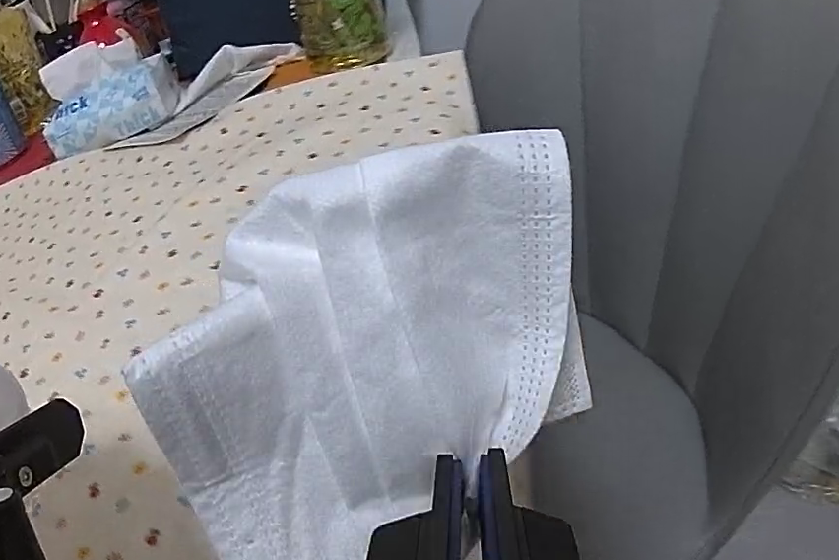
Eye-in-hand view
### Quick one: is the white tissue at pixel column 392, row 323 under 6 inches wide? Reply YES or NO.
YES

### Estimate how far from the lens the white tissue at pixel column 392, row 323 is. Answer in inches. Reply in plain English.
It's about 4.8 inches away.

